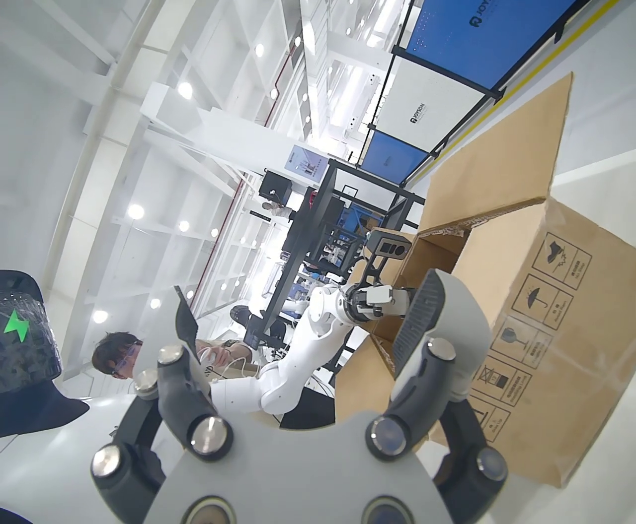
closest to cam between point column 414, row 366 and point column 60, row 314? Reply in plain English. Point column 414, row 366 is the nearer one.
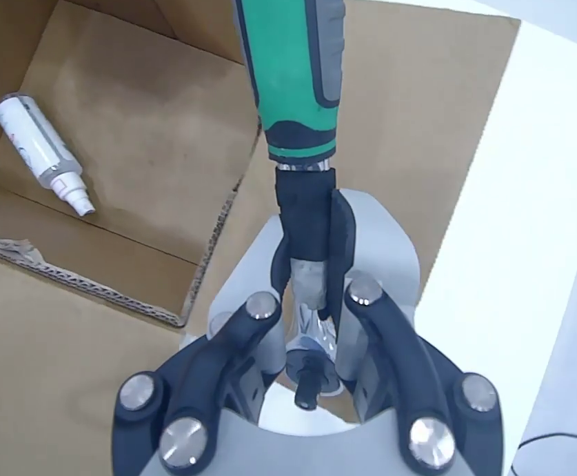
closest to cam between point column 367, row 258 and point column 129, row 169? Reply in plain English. Point column 367, row 258 is the nearer one.
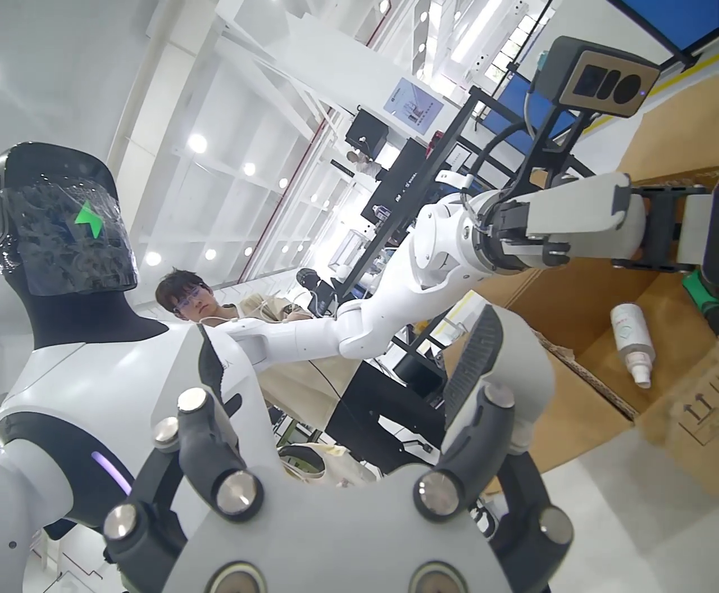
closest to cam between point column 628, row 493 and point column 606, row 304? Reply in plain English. Point column 628, row 493 is the nearer one.
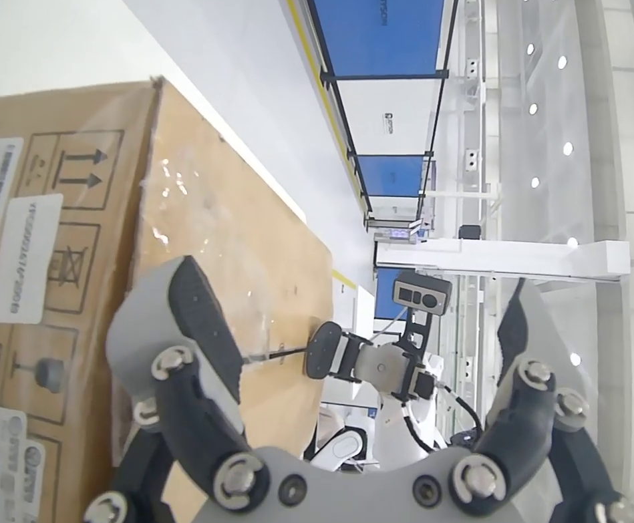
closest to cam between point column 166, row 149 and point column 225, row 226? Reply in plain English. Point column 166, row 149 is the nearer one.
